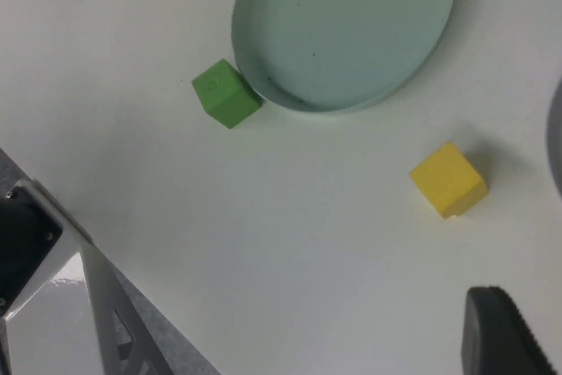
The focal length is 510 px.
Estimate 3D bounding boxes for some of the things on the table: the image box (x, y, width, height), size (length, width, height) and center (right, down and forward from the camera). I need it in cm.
- yellow cube: [410, 142, 78, 76], [3.8, 3.4, 3.5], [11.2, 0.0, 32.9] cm
- green cube: [192, 59, 69, 70], [3.8, 3.7, 3.5], [-4.0, -7.5, 43.2] cm

